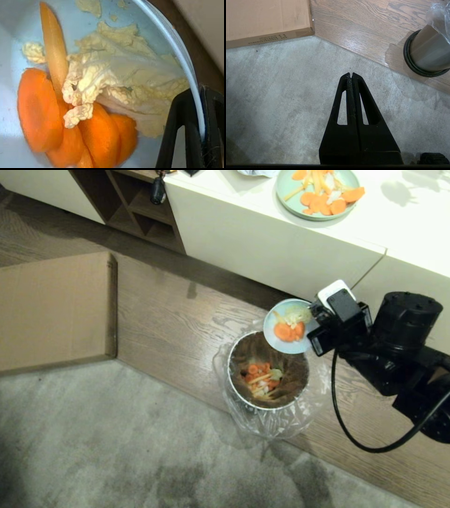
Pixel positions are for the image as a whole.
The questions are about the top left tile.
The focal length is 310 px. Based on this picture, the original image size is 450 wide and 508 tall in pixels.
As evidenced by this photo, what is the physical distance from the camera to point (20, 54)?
0.545 ft

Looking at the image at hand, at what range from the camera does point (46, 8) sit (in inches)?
5.72

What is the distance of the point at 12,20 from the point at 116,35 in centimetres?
4.6

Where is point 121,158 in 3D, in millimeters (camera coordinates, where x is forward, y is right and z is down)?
(159, 5, 39)

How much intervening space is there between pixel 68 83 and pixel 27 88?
0.023 metres

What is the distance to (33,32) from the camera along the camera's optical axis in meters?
0.158

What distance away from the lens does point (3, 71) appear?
0.165 meters

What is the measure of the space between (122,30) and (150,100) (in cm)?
3.4

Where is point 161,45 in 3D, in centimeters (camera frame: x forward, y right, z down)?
(13.7, 2.2, -1.7)

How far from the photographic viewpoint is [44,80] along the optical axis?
0.152 m

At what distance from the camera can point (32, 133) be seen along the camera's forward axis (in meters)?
0.159

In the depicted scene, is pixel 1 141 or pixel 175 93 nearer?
pixel 175 93

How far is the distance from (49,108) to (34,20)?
0.041 meters

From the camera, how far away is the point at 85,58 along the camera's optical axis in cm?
14.9

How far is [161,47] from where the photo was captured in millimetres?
137
